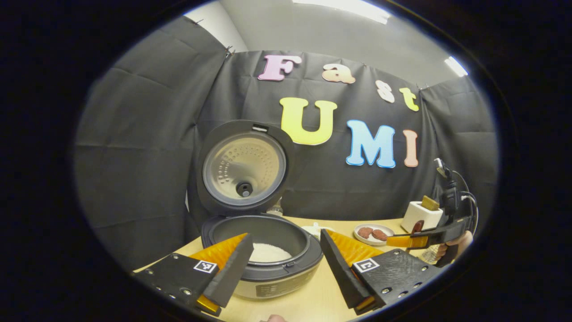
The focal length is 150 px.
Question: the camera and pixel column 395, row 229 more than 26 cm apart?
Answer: Yes

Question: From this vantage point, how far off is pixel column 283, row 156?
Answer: About 39.1 cm

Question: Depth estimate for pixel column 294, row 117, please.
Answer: About 85.3 cm

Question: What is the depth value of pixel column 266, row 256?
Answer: About 32.8 cm

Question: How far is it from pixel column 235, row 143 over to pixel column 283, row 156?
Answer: About 14.0 cm

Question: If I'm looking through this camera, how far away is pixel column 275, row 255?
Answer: About 34.0 cm

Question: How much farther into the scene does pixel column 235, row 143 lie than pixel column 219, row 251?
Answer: About 22.3 cm

